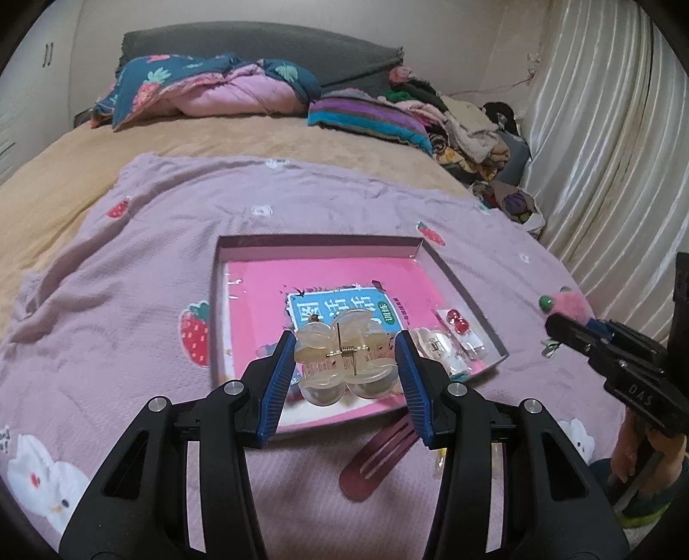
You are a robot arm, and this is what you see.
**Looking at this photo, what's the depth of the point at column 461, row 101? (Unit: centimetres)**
Approximately 162.0 cm

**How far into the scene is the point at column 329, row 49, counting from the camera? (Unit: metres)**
Approximately 1.390 m

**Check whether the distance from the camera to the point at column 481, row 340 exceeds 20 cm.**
Yes

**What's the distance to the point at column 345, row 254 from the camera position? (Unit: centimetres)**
Approximately 37.0 cm

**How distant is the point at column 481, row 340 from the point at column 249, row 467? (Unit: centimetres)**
Approximately 29.3 cm

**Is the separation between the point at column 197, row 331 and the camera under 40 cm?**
Yes

